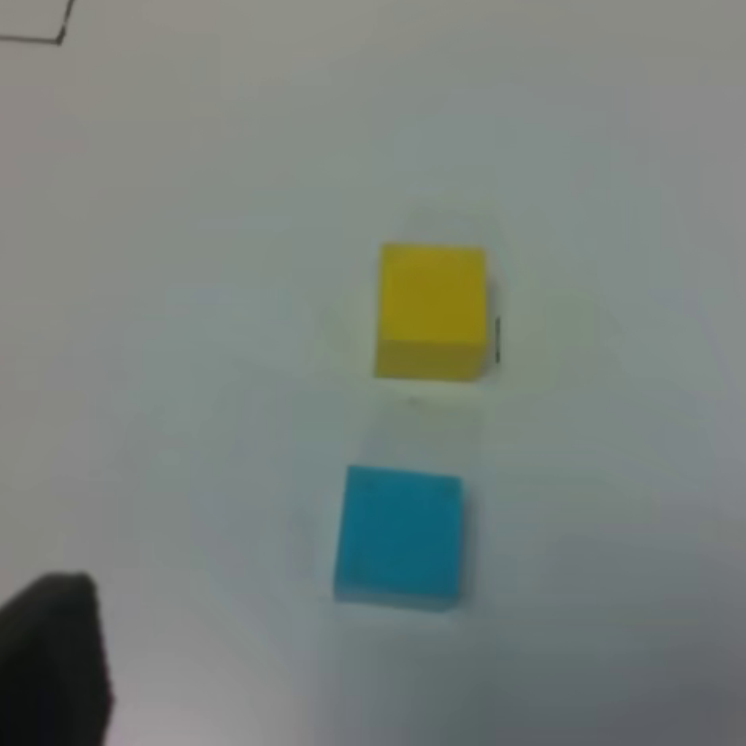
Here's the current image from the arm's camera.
After mirroring the image top-to-bottom, which would appear higher, the blue cube at [397, 534] or the yellow cube at [434, 310]?
the blue cube
Reading the photo as a north-up map, which of the blue cube at [397, 534] or the yellow cube at [434, 310] would you reach first when walking in from its northern edge?
the yellow cube
